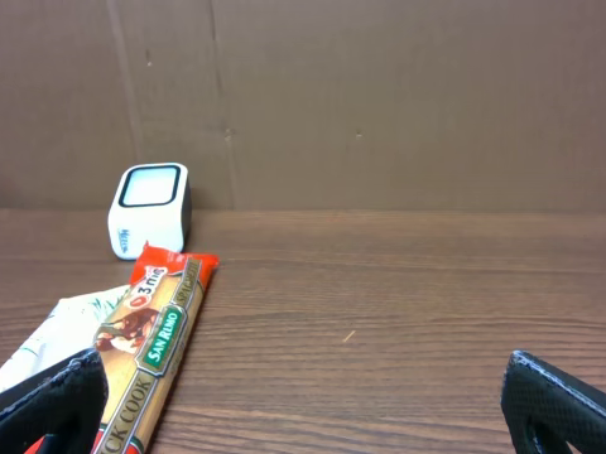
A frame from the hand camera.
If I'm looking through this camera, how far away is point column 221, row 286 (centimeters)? 46.4 cm.
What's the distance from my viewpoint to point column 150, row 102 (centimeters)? It's about 60.4 cm away.
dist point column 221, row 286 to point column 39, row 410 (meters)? That's roughly 0.396 m.
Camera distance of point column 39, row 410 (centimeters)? I'd say 7.2 cm.
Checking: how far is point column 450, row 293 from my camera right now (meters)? 0.439 m from the camera.
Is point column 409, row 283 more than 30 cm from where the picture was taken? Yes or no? yes
